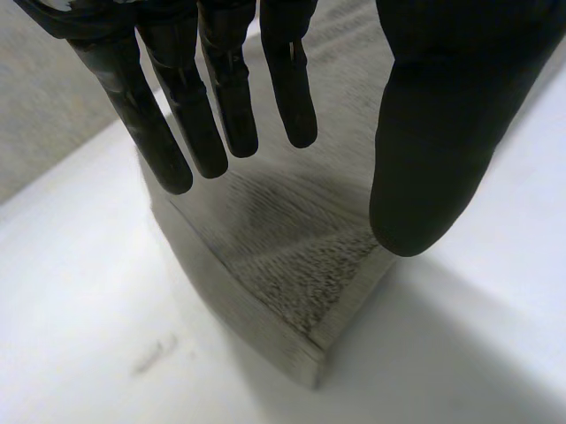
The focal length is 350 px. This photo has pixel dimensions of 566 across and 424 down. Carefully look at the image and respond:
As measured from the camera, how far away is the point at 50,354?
0.766 ft

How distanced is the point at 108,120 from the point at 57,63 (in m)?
0.11

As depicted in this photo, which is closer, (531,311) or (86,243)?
(531,311)

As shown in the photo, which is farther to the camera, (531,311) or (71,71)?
(71,71)

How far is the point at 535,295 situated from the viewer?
17.0 cm

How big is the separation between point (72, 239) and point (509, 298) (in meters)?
0.35

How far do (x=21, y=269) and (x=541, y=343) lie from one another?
404mm

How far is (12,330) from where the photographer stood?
26.7 cm

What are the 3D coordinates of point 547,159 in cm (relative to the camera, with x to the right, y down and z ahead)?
(16.9, -3.6, 22.0)

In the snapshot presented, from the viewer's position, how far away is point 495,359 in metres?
0.16

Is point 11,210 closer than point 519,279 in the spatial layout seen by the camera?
No

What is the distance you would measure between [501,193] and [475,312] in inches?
3.32

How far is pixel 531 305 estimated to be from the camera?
0.17 meters

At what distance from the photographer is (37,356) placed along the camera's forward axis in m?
0.24

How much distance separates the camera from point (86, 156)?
1.739ft

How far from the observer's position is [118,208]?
0.33 metres

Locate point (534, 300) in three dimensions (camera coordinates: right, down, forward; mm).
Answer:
(122, 42, 168)

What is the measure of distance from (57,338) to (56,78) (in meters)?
0.50

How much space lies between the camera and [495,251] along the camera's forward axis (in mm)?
190

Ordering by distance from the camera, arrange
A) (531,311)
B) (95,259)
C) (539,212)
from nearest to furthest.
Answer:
(531,311) < (539,212) < (95,259)

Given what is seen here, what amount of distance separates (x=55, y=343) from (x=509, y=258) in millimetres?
292

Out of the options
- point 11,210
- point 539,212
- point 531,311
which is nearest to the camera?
point 531,311

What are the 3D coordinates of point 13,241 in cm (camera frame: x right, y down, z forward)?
(-30.8, 3.0, 39.2)
